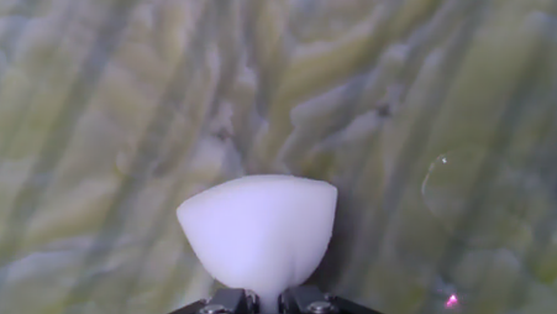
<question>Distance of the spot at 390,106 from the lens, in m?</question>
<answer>About 0.280 m.</answer>
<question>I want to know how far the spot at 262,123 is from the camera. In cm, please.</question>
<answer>About 27.3 cm.</answer>
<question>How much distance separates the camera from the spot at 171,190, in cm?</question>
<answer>About 26.9 cm.</answer>
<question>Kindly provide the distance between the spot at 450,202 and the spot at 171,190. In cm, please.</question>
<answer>About 13.9 cm.</answer>
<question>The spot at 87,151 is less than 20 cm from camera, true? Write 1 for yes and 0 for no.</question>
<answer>0</answer>
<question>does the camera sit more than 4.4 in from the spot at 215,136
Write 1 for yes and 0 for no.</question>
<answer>1</answer>
